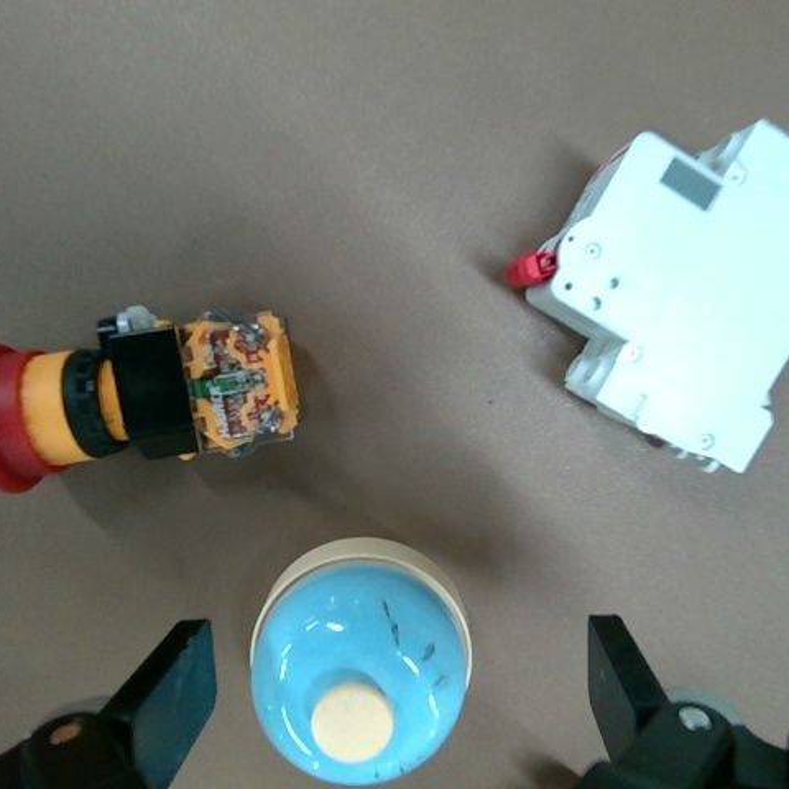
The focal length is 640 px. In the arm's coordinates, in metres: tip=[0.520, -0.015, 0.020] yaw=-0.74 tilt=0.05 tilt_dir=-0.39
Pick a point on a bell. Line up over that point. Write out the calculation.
Bell: at (360, 674)
Going straight down, the gripper lands at: (400, 628)
Error right in the image ≈ -0.010 m
Error up in the image ≈ -0.007 m
Image right, in the arm's axes = (cos(yaw), sin(yaw)) = (cos(-0.74), sin(-0.74)) = (0.738, -0.674)
Image up, in the arm's axes = (-sin(yaw), cos(yaw)) = (0.674, 0.738)
Move = error right · image right + error up · image up = -0.010 · (0.738, -0.674) + (-0.007) · (0.674, 0.738) = (-0.012, 0.002) m
Goal = tip + move = (0.520, -0.015) + (-0.012, 0.002) = (0.508, -0.013) m
Distance to move = √((-0.012)² + 0.002²) = 0.012 m
Lined up before the move (within 0.02 m)? 0.012 < 0.02, so yes
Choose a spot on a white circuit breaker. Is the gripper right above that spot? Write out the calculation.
White circuit breaker: at (714, 291)
Going straight down, the gripper lands at: (400, 628)
Error right in the image ≈ 0.077 m
Error up in the image ≈ 0.085 m
Image right, in the arm's axes = (cos(yaw), sin(yaw)) = (cos(-0.74), sin(-0.74)) = (0.738, -0.674)
Image up, in the arm's axes = (-sin(yaw), cos(yaw)) = (0.674, 0.738)
Move = error right · image right + error up · image up = 0.077 · (0.738, -0.674) + 0.085 · (0.674, 0.738) = (0.114, 0.011) m
Goal = tip + move = (0.520, -0.015) + (0.114, 0.011) = (0.634, -0.004) m
Distance to move = √(0.114² + 0.011²) = 0.115 m
Lined up (within 0.02 m)? 0.115 ≥ 0.02, so no
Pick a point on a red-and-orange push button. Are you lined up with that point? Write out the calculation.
Red-and-orange push button: at (119, 398)
Going straight down, the gripper lands at: (400, 628)
Error right in the image ≈ -0.066 m
Error up in the image ≈ 0.060 m
Image right, in the arm's axes = (cos(yaw), sin(yaw)) = (cos(-0.74), sin(-0.74)) = (0.738, -0.674)
Image up, in the arm's axes = (-sin(yaw), cos(yaw)) = (0.674, 0.738)
Move = error right · image right + error up · image up = -0.066 · (0.738, -0.674) + 0.060 · (0.674, 0.738) = (-0.008, 0.089) m
Goal = tip + move = (0.520, -0.015) + (-0.008, 0.089) = (0.512, 0.074) m
Distance to move = √((-0.008)² + 0.089²) = 0.089 m
Lined up (within 0.02 m)? 0.089 ≥ 0.02, so no
